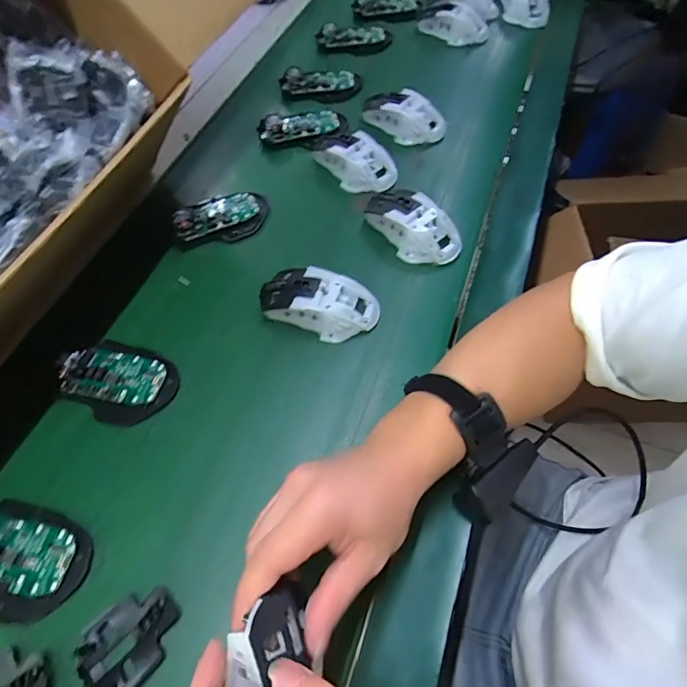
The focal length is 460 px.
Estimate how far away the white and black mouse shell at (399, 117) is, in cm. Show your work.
Endpoints: (373, 95), (440, 140)
Actual size ≈ 10.5 cm
Size in pixels = √((440 - 373)² + (140 - 95)²) = 81 px
Distance from the camera = focal length × actual size / size in pixels = 460 × 10.5 / 81 = 59.6 cm
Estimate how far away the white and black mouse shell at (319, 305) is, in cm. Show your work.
Endpoints: (266, 282), (374, 327)
Actual size ≈ 11.4 cm
Size in pixels = √((374 - 266)² + (327 - 282)²) = 117 px
Distance from the camera = focal length × actual size / size in pixels = 460 × 11.4 / 117 = 44.8 cm
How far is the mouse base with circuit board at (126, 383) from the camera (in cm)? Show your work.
Endpoints: (58, 383), (180, 383)
Actual size ≈ 11.0 cm
Size in pixels = 180 - 58 = 122 px
Distance from the camera = focal length × actual size / size in pixels = 460 × 11.0 / 122 = 41.5 cm
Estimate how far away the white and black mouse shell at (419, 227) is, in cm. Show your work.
Endpoints: (381, 193), (445, 265)
Actual size ≈ 10.4 cm
Size in pixels = √((445 - 381)² + (265 - 193)²) = 96 px
Distance from the camera = focal length × actual size / size in pixels = 460 × 10.4 / 96 = 49.8 cm
